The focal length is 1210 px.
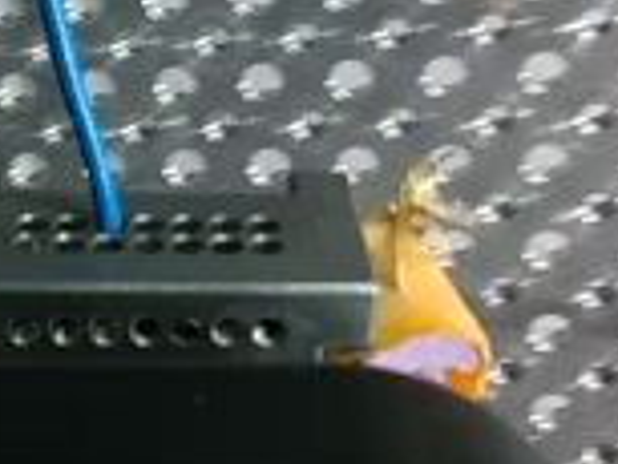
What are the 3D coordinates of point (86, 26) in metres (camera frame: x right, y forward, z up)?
(-0.051, 0.275, 0.048)

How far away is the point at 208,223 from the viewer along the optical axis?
126mm

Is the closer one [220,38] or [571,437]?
[220,38]

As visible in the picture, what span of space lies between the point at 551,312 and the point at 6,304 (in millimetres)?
187

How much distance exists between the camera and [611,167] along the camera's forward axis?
0.882ft

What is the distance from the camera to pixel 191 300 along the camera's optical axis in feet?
0.385

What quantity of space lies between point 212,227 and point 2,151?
178 mm

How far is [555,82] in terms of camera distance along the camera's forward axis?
0.865 feet

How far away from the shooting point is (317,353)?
122 mm

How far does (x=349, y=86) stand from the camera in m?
0.270

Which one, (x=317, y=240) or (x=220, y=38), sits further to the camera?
(x=220, y=38)

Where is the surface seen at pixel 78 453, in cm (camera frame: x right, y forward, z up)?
(-1.5, 7.9, -1.5)

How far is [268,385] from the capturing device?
0.285ft

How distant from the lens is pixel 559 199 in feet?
0.896

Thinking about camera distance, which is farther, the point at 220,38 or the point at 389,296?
the point at 220,38

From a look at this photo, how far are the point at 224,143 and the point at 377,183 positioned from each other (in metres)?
0.036
